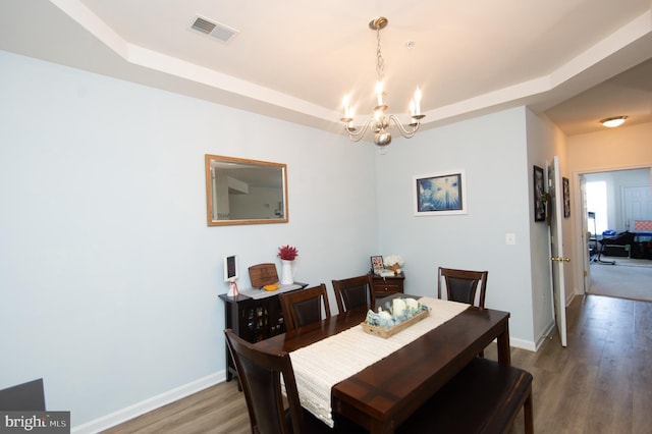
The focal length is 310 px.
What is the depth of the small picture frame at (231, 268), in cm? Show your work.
Opposite edges: (230, 255), (231, 280)
Physical span ≈ 22.1 cm
Span in pixels = sqrt((231 - 230)^2 + (280 - 255)^2) = 25 px
Distance = focal length * physical span / span in pixels = 310 * 22.1 / 25 = 274.0 cm
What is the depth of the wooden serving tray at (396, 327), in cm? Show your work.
Opposite edges: (361, 326), (429, 314)
Physical span ≈ 39.5 cm
Span in pixels = sqrt((429 - 361)^2 + (326 - 314)^2) = 69 px
Distance = focal length * physical span / span in pixels = 310 * 39.5 / 69 = 177.5 cm
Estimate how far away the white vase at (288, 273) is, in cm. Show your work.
Opposite edges: (287, 260), (287, 285)
Physical span ≈ 24.8 cm
Span in pixels = 285 - 260 = 25 px
Distance = focal length * physical span / span in pixels = 310 * 24.8 / 25 = 307.5 cm
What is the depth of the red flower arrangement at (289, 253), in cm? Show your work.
Opposite edges: (277, 254), (298, 254)
Physical span ≈ 20.9 cm
Span in pixels = 298 - 277 = 21 px
Distance = focal length * physical span / span in pixels = 310 * 20.9 / 21 = 308.5 cm
